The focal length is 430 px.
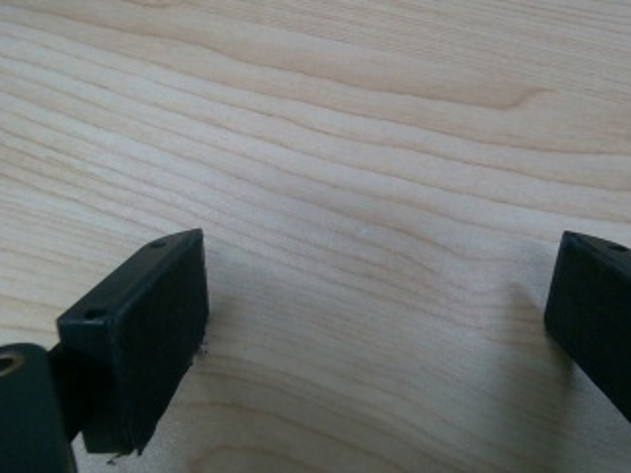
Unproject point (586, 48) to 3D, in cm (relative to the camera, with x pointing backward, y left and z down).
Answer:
(-14.1, -9.3, -6.4)

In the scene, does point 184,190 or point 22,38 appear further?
point 22,38

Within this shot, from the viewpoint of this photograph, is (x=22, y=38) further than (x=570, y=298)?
Yes

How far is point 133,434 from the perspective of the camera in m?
0.065

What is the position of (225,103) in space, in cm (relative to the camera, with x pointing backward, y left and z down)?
(-13.7, 2.8, -4.2)

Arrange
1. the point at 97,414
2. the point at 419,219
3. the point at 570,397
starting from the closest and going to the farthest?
the point at 97,414 < the point at 570,397 < the point at 419,219

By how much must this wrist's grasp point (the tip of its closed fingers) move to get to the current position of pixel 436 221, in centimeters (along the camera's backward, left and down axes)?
(-0.2, -1.9, -1.0)

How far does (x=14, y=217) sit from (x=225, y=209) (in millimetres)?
59

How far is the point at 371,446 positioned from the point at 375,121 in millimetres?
90

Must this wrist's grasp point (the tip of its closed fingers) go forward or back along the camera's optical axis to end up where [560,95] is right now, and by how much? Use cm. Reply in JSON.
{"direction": "forward", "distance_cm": 2.0}

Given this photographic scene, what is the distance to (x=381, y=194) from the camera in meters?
0.119

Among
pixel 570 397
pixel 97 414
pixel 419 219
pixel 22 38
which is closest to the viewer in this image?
pixel 97 414

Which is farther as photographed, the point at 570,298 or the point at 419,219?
the point at 419,219

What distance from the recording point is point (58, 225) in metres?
0.120

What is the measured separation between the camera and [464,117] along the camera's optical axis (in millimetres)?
130

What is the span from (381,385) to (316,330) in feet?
0.065

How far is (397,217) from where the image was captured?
0.378 feet

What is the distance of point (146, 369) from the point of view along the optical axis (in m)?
0.069

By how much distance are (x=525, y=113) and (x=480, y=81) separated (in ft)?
0.059

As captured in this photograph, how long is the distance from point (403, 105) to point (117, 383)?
0.109 m

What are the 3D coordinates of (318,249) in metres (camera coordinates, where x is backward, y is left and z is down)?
(-0.113, -0.001, 0.003)

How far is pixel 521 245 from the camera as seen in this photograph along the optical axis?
0.361ft

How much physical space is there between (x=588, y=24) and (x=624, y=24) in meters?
0.012

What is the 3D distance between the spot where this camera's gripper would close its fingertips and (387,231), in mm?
10

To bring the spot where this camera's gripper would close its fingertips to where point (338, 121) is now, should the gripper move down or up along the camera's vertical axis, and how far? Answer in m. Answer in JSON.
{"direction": "up", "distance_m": 0.042}

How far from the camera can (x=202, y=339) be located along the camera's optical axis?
102mm

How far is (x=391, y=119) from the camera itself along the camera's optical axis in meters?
0.130
